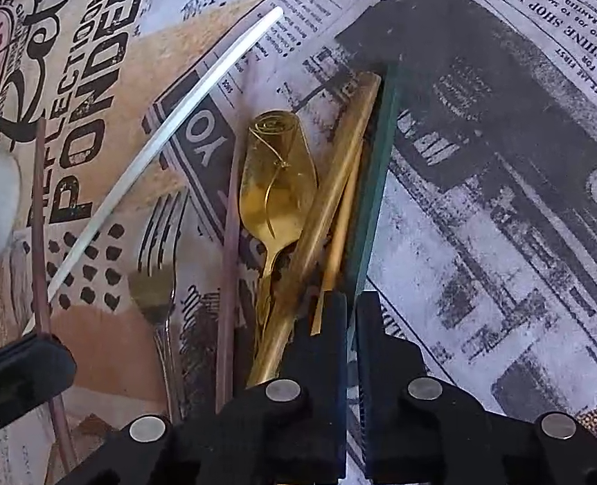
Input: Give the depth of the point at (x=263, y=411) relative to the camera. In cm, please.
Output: Its depth is about 8.0 centimetres.
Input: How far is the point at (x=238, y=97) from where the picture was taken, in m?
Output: I'd estimate 0.178 metres.
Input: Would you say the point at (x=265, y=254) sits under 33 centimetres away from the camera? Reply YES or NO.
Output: YES.
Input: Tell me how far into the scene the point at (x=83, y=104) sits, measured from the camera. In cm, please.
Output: Roughly 23.0 centimetres.
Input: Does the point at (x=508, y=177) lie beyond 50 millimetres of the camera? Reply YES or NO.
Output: YES.
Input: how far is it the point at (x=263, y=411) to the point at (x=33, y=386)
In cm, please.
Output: The distance is about 8.6 centimetres.
